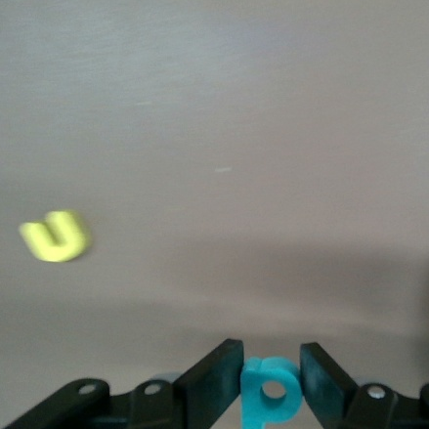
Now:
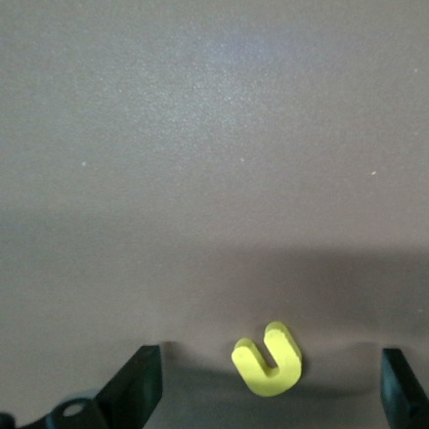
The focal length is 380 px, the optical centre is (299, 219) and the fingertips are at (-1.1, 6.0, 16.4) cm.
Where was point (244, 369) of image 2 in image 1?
[30, 237]
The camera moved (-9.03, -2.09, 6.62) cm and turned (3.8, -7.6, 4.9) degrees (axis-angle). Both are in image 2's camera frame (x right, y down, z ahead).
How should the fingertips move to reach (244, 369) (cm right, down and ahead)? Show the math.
Match in image 1: (30, 237)
Lens distortion: small
With the camera's turn undone = (30, 237) rotated by (-3.8, 7.6, -4.9) degrees = (101, 279)
Parallax in x = 101 - 244 = -143 px
Pixels from centre = 101 - 299 = -198 px
Depth = (focal length * move right - pixels from centre * move ahead) / parallax = (380 * (-9.03) - (-198) * 6.62) / (-143) = (-3431.4 - (-1310.76)) / (-143) = -2120.64 / (-143) = 14.8 cm
Right of the camera = (x - centre x) * depth / focal length = (244 - 299) * 14.8 / 380 = -2.1 cm
Down from the camera = (y - centre y) * depth / focal length = (369 - 219) * 14.8 / 380 = 5.8 cm
From the fingertips = (right, down, depth) - fingertips = (-2.1, 5.8, 14.8) - (-1.1, 6.0, 16.4) = (-1.0, -0.2, -1.6) cm
Between the fingers? yes
